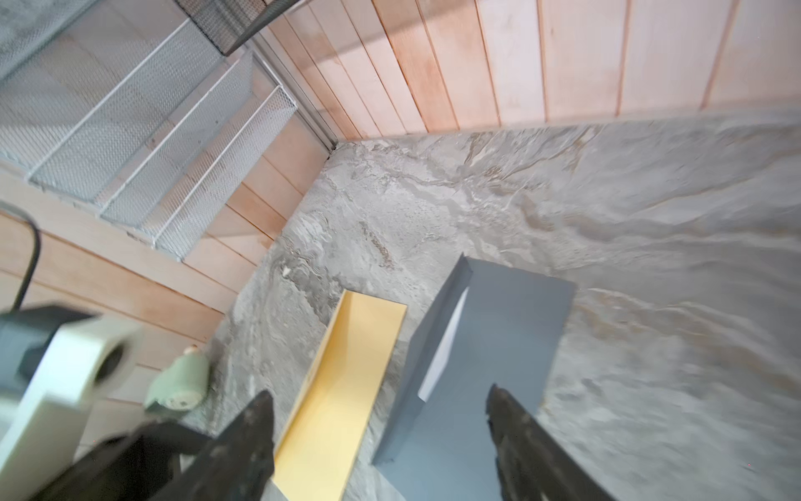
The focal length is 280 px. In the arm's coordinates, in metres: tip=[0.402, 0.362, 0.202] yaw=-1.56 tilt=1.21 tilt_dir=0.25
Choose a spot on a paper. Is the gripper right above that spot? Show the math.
Paper: at (318, 446)
Going straight down, the gripper lands at: (512, 454)
Gap right in the picture ~ -0.203 m
Gap up in the picture ~ 0.013 m
Picture right, in the arm's axes = (cos(yaw), sin(yaw)) = (cos(-1.56), sin(-1.56)) = (0.011, -1.000)
Picture up, in the arm's axes = (-sin(yaw), cos(yaw)) = (1.000, 0.011)
Move = gap right * picture right + gap up * picture up = -0.203 * (0.011, -1.000) + 0.013 * (1.000, 0.011) = (0.011, 0.203) m
Target = tip + move = (0.402, 0.362) + (0.011, 0.203) = (0.413, 0.565) m
Distance to move = sqrt(0.011**2 + 0.203**2) = 0.203 m
Lined up (within 0.02 m)? 0.203 >= 0.02, so no
